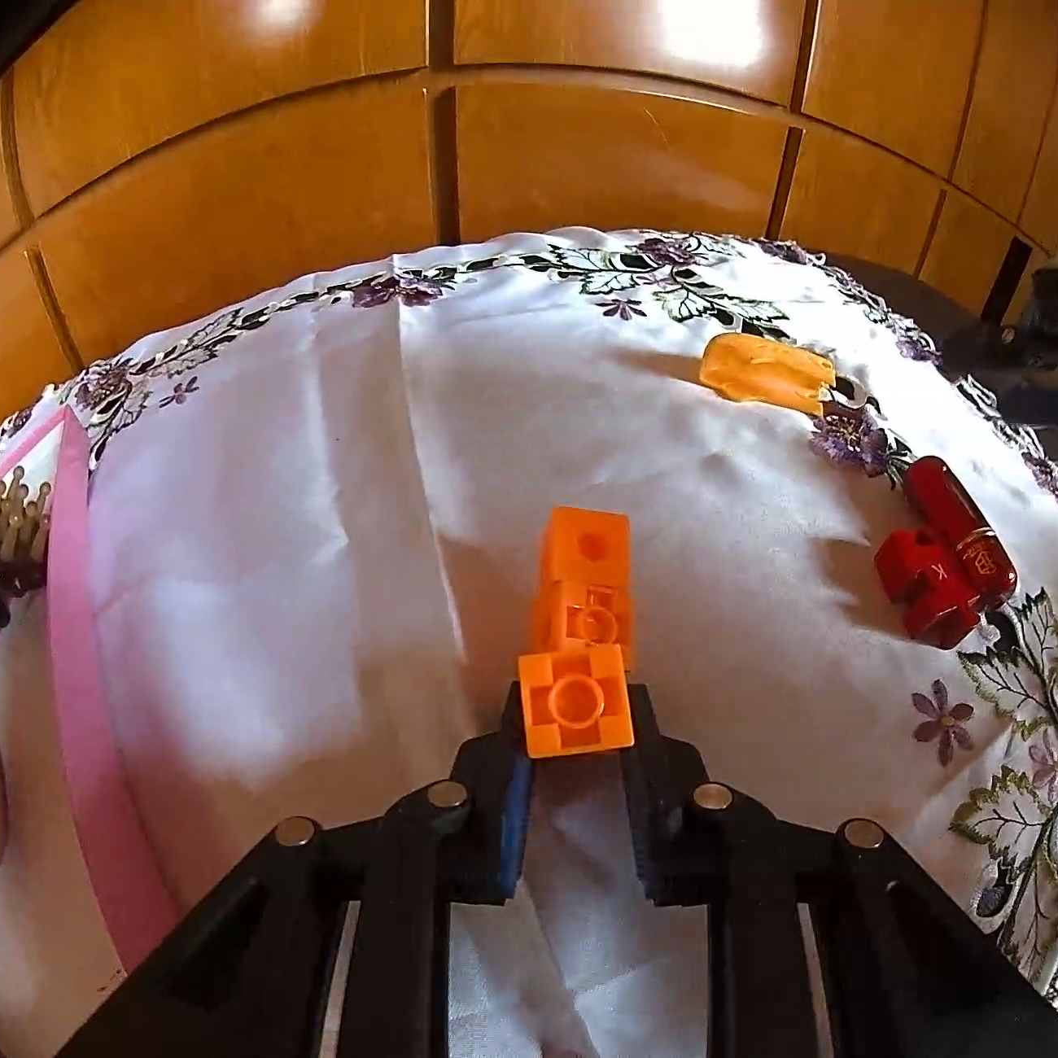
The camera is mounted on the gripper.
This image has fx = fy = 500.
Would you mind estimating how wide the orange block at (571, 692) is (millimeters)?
Roughly 20 millimeters.

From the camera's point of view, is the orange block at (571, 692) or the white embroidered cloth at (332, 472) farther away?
The white embroidered cloth.

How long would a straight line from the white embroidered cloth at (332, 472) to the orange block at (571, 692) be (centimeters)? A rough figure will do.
Roughly 13 centimeters.

